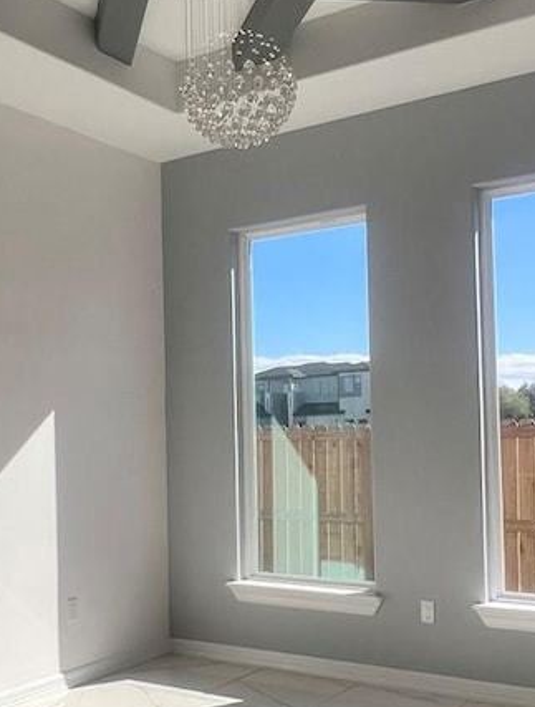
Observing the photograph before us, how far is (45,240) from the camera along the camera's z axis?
467 cm

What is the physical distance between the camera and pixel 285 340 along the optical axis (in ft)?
16.9

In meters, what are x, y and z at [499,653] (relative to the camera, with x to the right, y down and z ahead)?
(1.12, 1.46, 4.29)

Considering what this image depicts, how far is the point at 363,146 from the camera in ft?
15.8

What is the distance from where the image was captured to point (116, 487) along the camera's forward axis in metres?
5.01

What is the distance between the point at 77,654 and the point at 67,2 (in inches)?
129

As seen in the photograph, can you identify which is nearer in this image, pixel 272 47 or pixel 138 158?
pixel 272 47

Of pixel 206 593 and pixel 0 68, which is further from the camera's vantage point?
pixel 206 593

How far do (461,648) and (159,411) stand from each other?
2208 mm

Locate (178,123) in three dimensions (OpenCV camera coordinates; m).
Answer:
(-0.48, -1.23, 4.82)

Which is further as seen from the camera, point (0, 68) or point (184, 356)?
point (184, 356)

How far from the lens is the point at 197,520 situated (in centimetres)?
527

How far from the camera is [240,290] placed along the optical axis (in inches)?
208

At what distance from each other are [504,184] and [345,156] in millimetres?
875

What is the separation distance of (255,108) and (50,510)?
2381 mm

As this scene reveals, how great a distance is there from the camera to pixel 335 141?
490cm

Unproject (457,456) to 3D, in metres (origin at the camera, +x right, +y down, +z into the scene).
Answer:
(0.95, 0.52, 4.45)

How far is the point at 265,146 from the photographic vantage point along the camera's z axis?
16.8 feet

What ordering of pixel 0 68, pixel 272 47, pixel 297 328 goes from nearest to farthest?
pixel 272 47 < pixel 0 68 < pixel 297 328

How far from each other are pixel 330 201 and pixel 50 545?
7.78ft

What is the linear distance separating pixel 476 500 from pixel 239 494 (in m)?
1.43

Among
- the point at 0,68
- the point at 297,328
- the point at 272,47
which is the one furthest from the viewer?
the point at 297,328

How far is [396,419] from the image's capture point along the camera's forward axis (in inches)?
182
